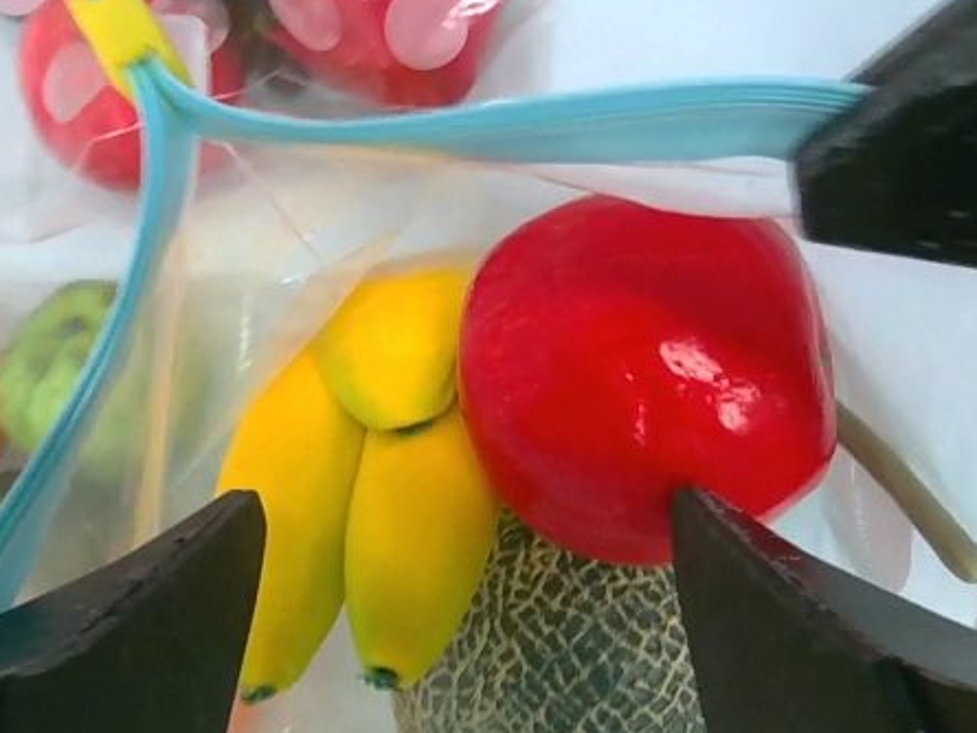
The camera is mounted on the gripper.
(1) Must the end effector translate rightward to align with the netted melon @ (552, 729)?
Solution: Yes
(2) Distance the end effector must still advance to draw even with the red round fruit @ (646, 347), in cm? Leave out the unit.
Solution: 0.9
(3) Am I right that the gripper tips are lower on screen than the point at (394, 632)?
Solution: No
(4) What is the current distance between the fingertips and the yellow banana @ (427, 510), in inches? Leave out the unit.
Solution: 1.0
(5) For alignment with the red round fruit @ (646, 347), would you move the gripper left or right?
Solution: right
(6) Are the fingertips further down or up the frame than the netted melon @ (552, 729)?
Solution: Up
